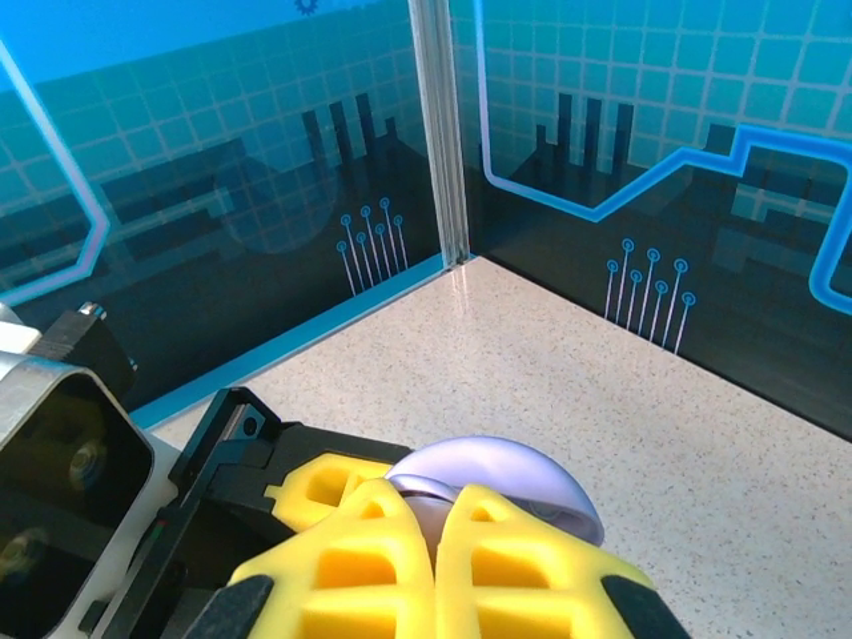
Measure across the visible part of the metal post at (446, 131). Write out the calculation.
True size ≈ 5.5 cm
Edge pixels: (425, 134), (459, 130)
Apparent size = √((459 − 425)² + (134 − 130)²) = 34 px
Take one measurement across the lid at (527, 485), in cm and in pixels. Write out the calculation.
True size ≈ 3.8 cm
Edge pixels: (409, 454), (591, 502)
Apparent size = √((591 − 409)² + (502 − 454)²) = 188 px
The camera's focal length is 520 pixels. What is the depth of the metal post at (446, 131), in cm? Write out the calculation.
Distance from the camera = focal length × true size ÷ apparent size = 520 × 5.5 ÷ 34 = 84.1 cm
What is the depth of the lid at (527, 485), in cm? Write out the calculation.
Distance from the camera = focal length × true size ÷ apparent size = 520 × 3.8 ÷ 188 = 10.5 cm
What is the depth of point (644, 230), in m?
0.64
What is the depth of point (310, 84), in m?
0.69
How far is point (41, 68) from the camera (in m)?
0.52
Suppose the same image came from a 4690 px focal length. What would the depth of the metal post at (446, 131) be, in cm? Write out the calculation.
Distance from the camera = focal length × true size ÷ apparent size = 4690 × 5.5 ÷ 34 = 758.7 cm
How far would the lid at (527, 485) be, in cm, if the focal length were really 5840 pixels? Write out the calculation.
Distance from the camera = focal length × true size ÷ apparent size = 5840 × 3.8 ÷ 188 = 118.0 cm
